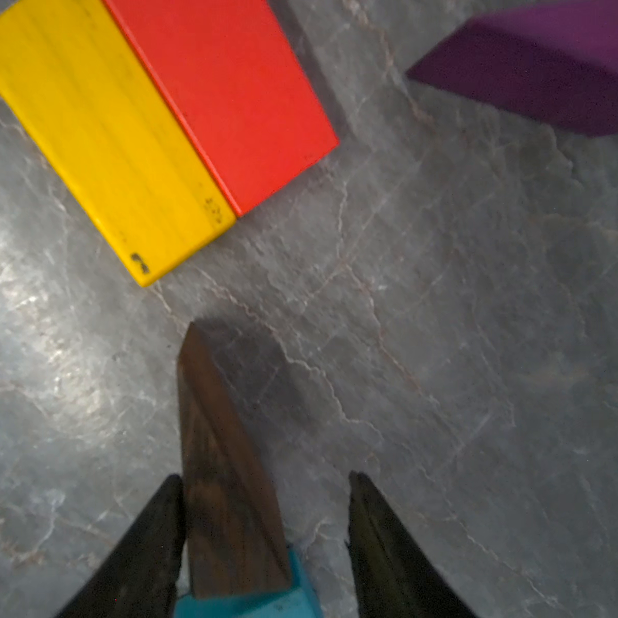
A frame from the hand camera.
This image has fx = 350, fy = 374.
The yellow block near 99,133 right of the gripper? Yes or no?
No
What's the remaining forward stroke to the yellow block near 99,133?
Measured along the approach axis, the fingertips are short of the yellow block near 99,133 by 2.2 centimeters.
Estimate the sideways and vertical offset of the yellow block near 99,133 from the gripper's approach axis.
Aligning the claw with the yellow block near 99,133 in the tool frame takes 3.7 centimeters left and 8.5 centimeters up.
